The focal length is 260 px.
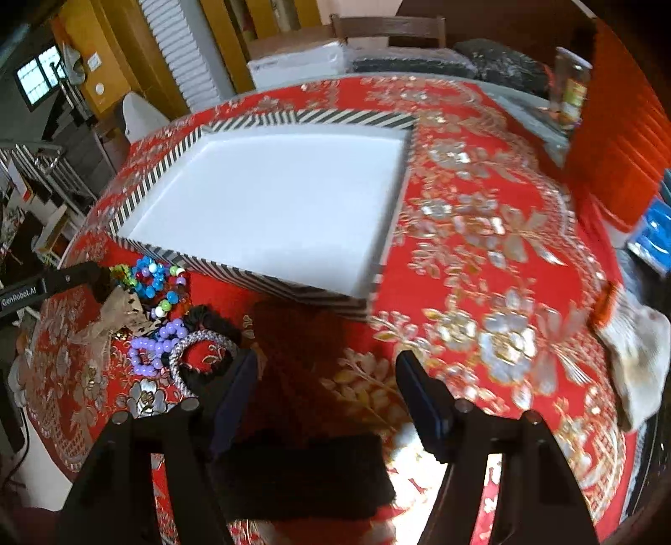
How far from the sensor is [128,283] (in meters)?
0.217

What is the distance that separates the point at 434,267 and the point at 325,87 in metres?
0.441

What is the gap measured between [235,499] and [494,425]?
0.126m

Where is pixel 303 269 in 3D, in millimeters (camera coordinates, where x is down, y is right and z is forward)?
(-13, -15, 187)

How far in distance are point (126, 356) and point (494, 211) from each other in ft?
1.188

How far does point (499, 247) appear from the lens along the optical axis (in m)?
0.168

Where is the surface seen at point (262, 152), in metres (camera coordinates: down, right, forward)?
(-0.166, -0.076, 0.281)

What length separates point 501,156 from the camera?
22.0 cm

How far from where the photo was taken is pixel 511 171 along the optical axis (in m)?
0.206

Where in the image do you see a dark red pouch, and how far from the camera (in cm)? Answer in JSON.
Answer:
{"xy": [301, 352], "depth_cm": 15.9}

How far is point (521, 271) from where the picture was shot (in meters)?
0.155

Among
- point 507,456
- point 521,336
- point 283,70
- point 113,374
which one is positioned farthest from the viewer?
point 283,70

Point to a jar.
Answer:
(570,92)

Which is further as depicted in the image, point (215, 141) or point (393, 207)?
point (215, 141)

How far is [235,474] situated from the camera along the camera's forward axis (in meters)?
0.101

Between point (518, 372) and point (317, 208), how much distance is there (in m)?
0.201

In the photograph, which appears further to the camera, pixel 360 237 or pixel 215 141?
pixel 215 141

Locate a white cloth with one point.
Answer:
(633, 352)

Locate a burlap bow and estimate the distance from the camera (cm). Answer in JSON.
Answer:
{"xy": [117, 310], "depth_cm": 16.1}

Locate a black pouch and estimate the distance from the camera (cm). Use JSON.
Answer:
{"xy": [301, 473], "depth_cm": 9.9}

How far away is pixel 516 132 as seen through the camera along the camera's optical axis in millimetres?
241

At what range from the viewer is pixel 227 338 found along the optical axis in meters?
0.154

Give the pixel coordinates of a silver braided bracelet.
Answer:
(196,352)
